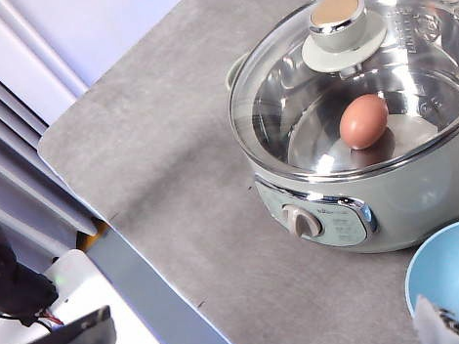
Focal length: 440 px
> I need the offset from my fingertips to the egg at column 363, row 120 along my own left/right, up/down and forward/back axes.
8.9 centimeters to the right / 2.0 centimeters up / 31.3 centimeters forward
